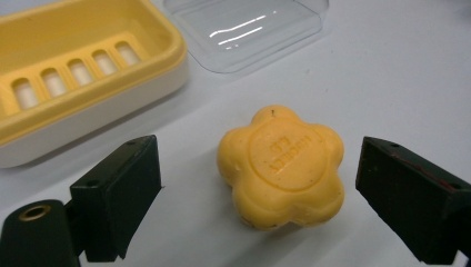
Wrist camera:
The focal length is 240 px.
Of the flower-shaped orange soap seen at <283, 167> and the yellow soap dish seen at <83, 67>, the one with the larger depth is the yellow soap dish.
